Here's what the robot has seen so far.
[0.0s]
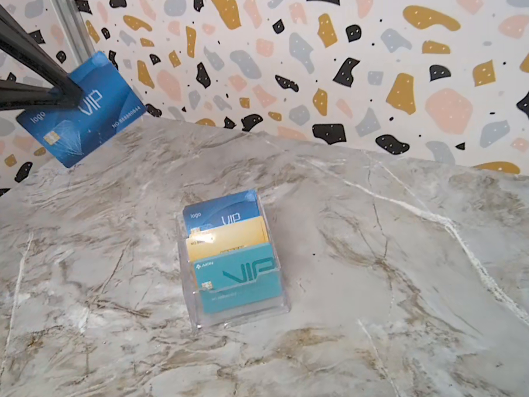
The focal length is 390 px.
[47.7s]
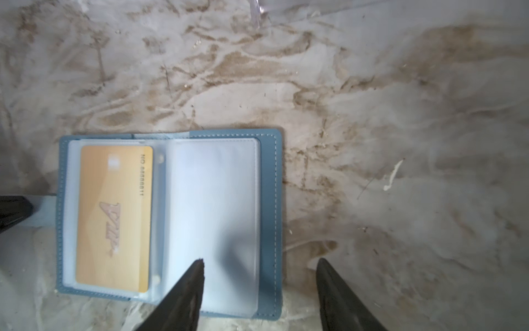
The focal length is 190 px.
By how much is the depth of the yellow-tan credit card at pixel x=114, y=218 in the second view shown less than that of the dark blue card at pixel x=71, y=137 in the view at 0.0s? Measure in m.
0.185 metres

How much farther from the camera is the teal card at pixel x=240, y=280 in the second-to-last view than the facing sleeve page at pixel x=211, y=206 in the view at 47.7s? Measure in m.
0.304 metres

